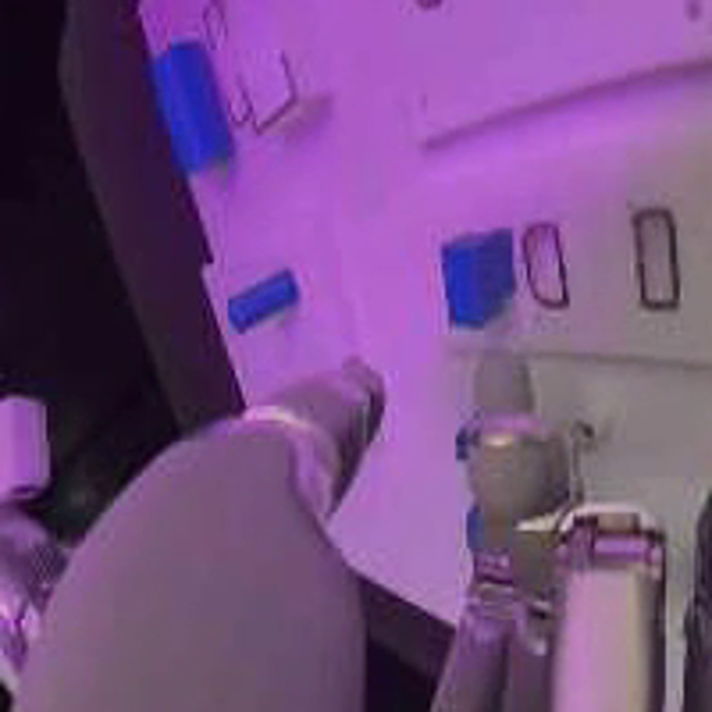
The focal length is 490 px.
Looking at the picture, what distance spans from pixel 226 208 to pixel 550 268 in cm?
21.3

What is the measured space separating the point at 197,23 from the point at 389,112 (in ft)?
0.485

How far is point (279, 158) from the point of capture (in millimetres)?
245

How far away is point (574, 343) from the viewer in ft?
0.493

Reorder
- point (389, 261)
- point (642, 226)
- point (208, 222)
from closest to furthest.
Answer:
point (642, 226)
point (389, 261)
point (208, 222)

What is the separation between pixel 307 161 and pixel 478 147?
95mm

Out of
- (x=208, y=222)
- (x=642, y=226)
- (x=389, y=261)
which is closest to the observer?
(x=642, y=226)

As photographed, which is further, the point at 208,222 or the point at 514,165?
the point at 208,222

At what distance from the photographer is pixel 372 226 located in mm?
210

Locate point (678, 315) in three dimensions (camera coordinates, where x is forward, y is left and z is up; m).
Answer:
(0.121, -0.091, 0.013)

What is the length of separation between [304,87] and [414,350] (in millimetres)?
102

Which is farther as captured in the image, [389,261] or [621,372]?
[389,261]

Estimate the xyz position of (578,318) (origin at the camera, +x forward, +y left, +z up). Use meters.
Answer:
(0.147, -0.071, 0.012)

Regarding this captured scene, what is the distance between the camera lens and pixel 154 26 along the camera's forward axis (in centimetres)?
29.8

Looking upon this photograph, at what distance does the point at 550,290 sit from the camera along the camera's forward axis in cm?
15.2

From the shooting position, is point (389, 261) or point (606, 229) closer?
point (606, 229)

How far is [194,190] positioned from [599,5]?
0.277 metres

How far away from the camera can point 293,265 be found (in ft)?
0.851

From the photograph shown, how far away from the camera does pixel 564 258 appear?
144 millimetres

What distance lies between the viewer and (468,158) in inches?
6.48

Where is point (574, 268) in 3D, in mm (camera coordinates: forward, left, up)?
(143, -67, 24)

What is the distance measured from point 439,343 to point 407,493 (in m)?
0.086

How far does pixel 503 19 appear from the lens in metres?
0.134
